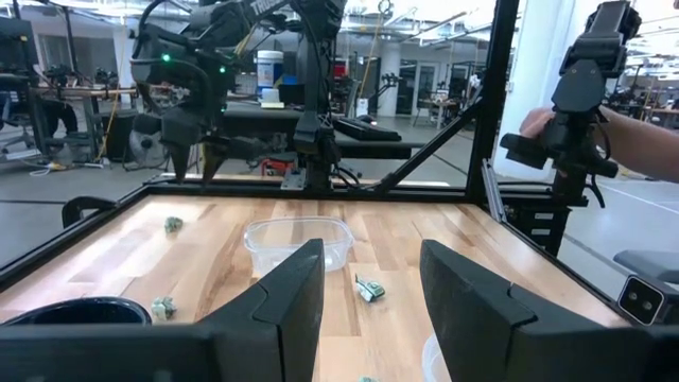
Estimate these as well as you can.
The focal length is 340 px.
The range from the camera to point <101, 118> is 135.9 in.
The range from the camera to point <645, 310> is 15.6 in.
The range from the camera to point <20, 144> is 136.5 in.
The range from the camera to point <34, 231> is 85.9 in.
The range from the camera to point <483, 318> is 2.7 in.
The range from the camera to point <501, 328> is 2.4 in.
